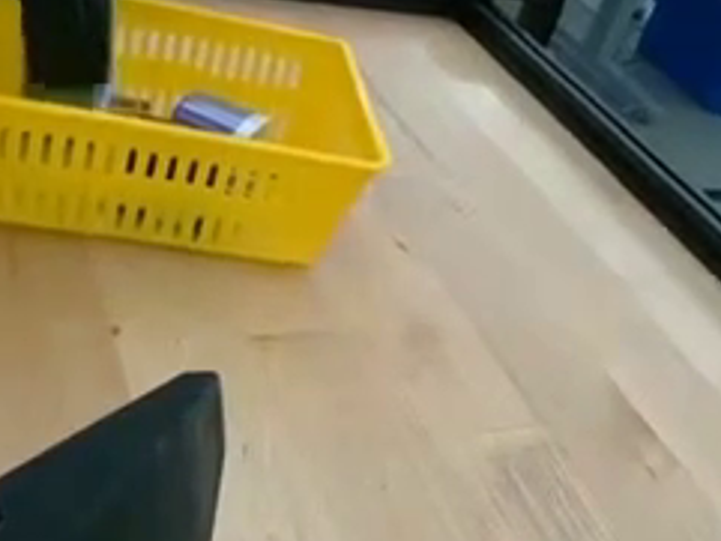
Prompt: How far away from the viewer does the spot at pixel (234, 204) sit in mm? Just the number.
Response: 349

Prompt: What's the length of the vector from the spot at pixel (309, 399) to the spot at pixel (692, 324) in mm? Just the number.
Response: 199

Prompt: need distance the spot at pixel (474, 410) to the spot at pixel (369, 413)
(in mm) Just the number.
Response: 40

